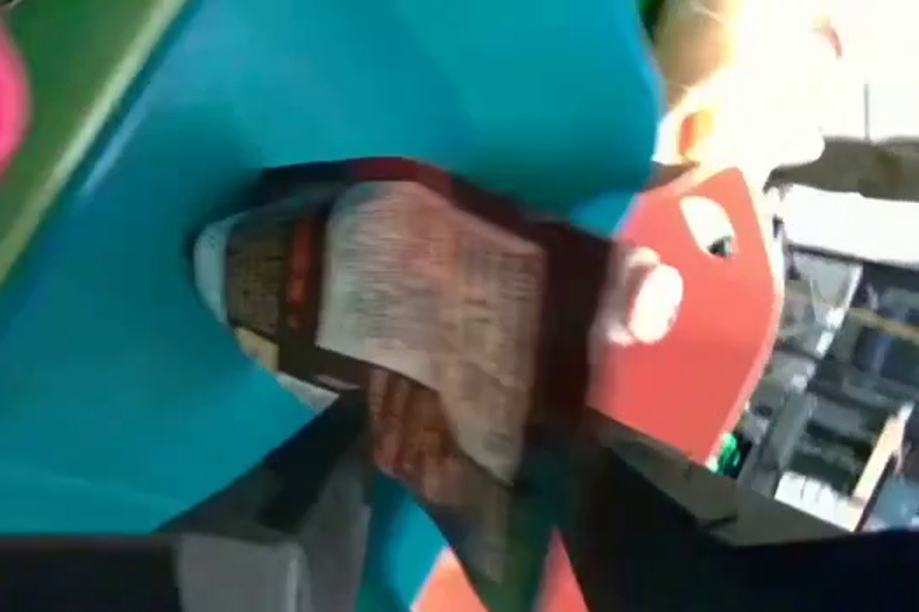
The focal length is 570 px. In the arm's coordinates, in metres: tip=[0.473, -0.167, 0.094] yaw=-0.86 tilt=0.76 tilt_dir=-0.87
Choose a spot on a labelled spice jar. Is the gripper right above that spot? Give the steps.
Labelled spice jar: at (420, 334)
Spot straight below the gripper: (429, 398)
Offset right in the picture: about -0.004 m
Offset up in the picture: about 0.015 m
Picture right, in the arm's axes = (cos(yaw), sin(yaw)) = (cos(-0.86), sin(-0.86)) = (0.652, -0.758)
Picture up, in the arm's axes = (-sin(yaw), cos(yaw)) = (0.758, 0.652)
Move = offset right * picture right + offset up * picture up = -0.004 * (0.652, -0.758) + 0.015 * (0.758, 0.652) = (0.009, 0.013) m
Goal = tip + move = (0.473, -0.167) + (0.009, 0.013) = (0.482, -0.154) m
Length of the move = sqrt(0.009^2 + 0.013^2) = 0.016 m
Lined up (within 0.02 m)? 0.016 < 0.02, so yes
